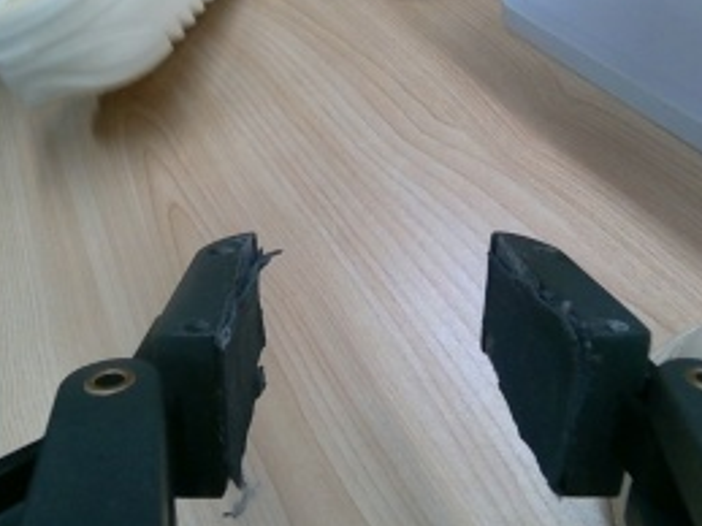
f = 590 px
Which object, the surface at (654,237) or the surface at (586,39), has more distance to the camera?
a) the surface at (654,237)
b) the surface at (586,39)

b

Could you check if the surface at (277,50) is closer to the camera than 30 inches?
a) No
b) Yes

b

Has the surface at (548,467) got more than 2 inches of space between it and the camera?
a) No
b) Yes

b

Does the gap between the lens and the surface at (131,117) exceed 8.6 inches?
a) Yes
b) No

a

Estimate how far from the lens the surface at (565,128) is.
a) 5.5 inches
b) 10.0 inches
c) 18.1 inches
d) 3.0 inches

b

Could you work out the distance between the surface at (548,467) and the surface at (131,117)?
a) 7.5 inches
b) 12.3 inches

b

For this image, determine the depth of the surface at (299,489).
a) 2.7 inches
b) 4.5 inches
c) 7.6 inches
d) 12.8 inches

c

